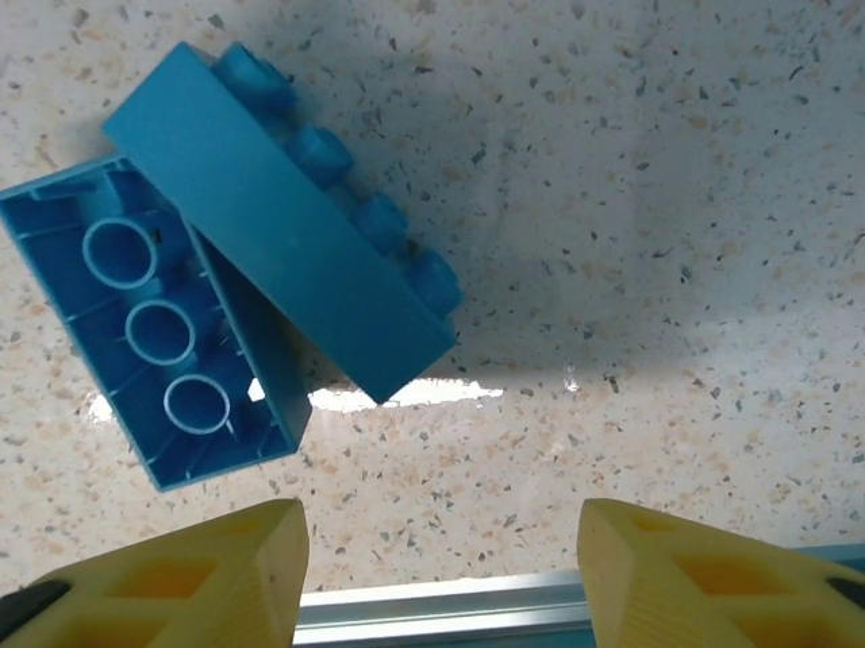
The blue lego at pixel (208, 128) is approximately 2.6 cm in width.
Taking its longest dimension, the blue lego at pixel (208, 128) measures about 6.3 cm.
